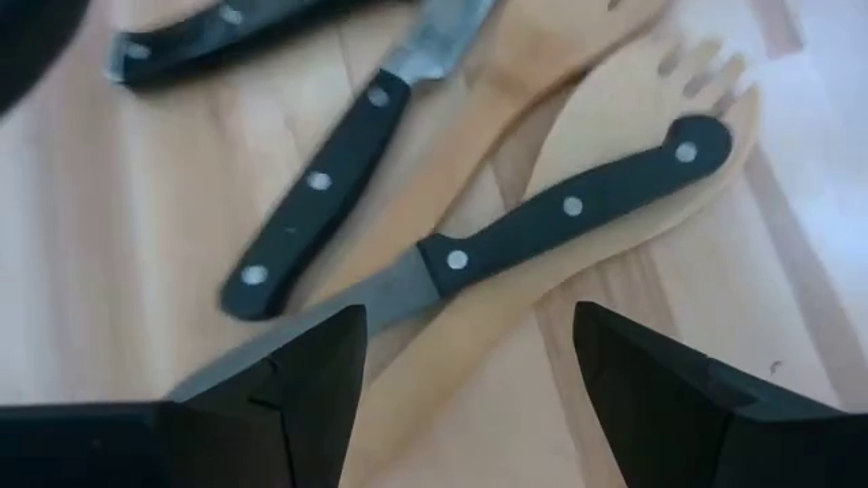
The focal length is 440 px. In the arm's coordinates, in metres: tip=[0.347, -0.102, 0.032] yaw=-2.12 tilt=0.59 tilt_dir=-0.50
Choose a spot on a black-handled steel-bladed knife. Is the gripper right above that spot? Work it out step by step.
Black-handled steel-bladed knife: at (444, 263)
Spot straight below the gripper: (471, 334)
Offset right in the image ≈ -0.009 m
Offset up in the image ≈ 0.023 m
Image right, in the arm's axes = (cos(yaw), sin(yaw)) = (cos(-2.12), sin(-2.12)) = (-0.522, -0.853)
Image up, in the arm's axes = (-sin(yaw), cos(yaw)) = (0.853, -0.522)
Move = offset right × image right + offset up × image up = -0.009 × (-0.522, -0.853) + 0.023 × (0.853, -0.522) = (0.024, -0.004) m
Goal = tip + move = (0.347, -0.102) + (0.024, -0.004) = (0.371, -0.106) m
Distance to move = √(0.024² + (-0.004)²) = 0.024 m
Lined up (within 0.02 m)? 0.024 ≥ 0.02, so no
